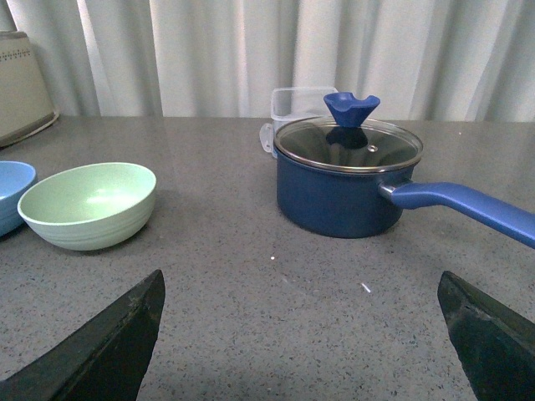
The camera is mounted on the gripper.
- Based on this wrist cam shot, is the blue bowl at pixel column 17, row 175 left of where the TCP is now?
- Yep.
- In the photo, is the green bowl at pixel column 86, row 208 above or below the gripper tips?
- Above.
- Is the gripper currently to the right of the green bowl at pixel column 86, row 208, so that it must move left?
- Yep.
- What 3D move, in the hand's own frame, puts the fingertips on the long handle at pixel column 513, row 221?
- Right 168 mm, down 59 mm, forward 124 mm.
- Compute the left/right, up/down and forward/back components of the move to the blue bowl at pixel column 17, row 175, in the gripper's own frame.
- Left 317 mm, down 103 mm, forward 293 mm.
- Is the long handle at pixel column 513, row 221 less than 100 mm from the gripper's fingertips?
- Nope.
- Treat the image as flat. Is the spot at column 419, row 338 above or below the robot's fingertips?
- Below.
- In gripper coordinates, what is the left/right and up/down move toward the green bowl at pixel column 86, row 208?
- Left 231 mm, down 137 mm.
